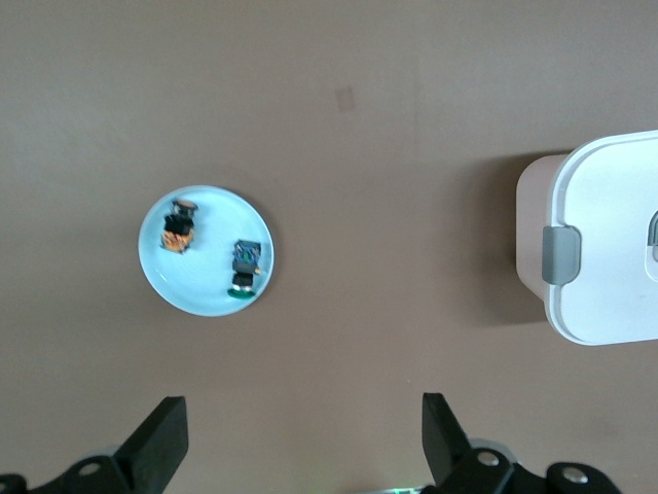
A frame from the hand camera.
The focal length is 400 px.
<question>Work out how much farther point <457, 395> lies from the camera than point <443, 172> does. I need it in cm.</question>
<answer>Approximately 8.9 cm</answer>
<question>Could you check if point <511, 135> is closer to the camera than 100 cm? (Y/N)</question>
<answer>Y</answer>
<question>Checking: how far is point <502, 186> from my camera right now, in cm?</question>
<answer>Approximately 55.8 cm</answer>
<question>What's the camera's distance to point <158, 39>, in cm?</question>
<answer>Approximately 49.7 cm</answer>
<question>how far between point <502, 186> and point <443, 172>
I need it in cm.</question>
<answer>Approximately 8.7 cm</answer>
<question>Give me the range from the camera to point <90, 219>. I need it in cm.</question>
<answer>Approximately 55.0 cm</answer>
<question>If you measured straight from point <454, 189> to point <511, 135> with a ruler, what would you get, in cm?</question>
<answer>Approximately 10.4 cm</answer>
